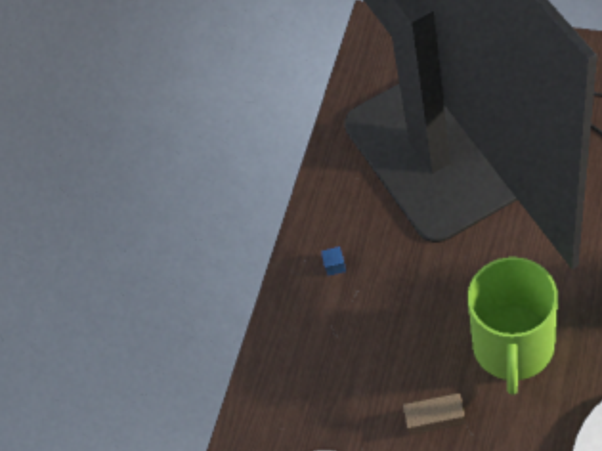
* **direct distance pixel 413,404–the monitor near 455,52 (millimetres):** 365
* **lens-to-pixel 570,50 distance (millimetres):** 846
* **measured depth of the box near 434,413 (millimetres):** 1161
* **larger camera distance pixel 589,62 or the monitor near 455,52:** monitor near 455,52
